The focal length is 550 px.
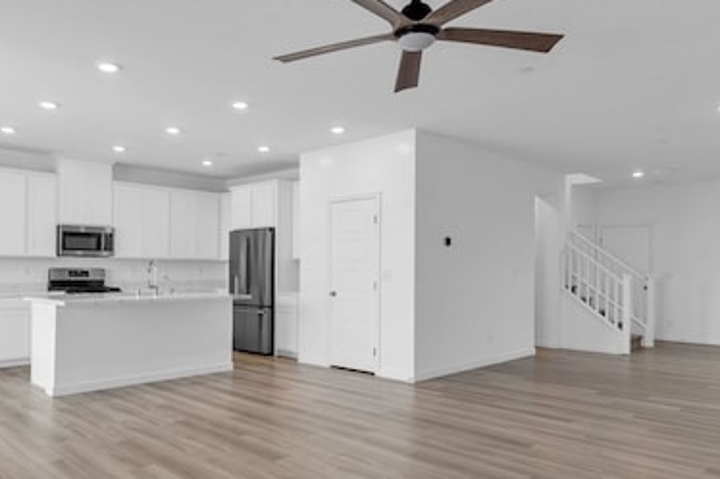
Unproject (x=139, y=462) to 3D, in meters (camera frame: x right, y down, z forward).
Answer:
(-1.42, 1.43, 3.33)

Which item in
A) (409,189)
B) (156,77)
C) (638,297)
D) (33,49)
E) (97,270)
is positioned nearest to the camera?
(33,49)

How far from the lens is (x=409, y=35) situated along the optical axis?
9.30 feet

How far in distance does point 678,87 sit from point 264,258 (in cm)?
512

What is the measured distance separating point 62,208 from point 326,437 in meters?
5.20

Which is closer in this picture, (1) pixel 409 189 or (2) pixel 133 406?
(2) pixel 133 406

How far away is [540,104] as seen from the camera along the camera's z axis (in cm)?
537

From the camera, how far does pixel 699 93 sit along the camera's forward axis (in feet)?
17.0

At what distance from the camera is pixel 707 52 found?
422cm

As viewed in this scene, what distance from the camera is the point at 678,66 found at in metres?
4.47

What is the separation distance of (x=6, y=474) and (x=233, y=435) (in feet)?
4.93

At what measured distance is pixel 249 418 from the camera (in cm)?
444

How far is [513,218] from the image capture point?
7.91 metres

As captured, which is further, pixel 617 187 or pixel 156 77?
pixel 617 187

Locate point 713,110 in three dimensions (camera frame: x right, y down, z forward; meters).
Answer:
(3.29, -1.20, 5.74)

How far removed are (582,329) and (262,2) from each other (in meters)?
7.73

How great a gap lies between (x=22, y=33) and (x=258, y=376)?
4.22 m

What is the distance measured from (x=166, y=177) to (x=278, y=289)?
2.78 meters

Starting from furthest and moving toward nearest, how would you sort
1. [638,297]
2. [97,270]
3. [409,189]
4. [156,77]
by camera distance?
[638,297] > [97,270] > [409,189] > [156,77]

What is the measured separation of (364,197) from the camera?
667 cm

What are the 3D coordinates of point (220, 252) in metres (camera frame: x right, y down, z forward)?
(-2.38, 0.24, 9.06)

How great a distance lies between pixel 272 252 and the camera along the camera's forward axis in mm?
7768
